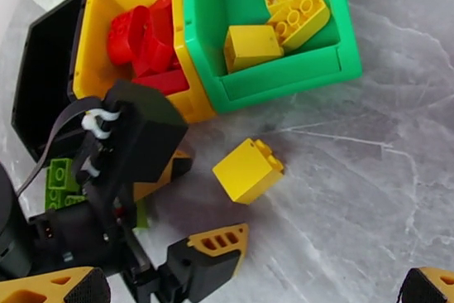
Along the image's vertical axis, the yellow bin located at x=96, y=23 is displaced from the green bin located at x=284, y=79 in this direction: up.
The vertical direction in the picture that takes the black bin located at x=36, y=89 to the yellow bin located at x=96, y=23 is up.
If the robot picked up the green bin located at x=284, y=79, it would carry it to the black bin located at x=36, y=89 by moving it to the left in the frame.
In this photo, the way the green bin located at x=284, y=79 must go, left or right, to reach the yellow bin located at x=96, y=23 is left.
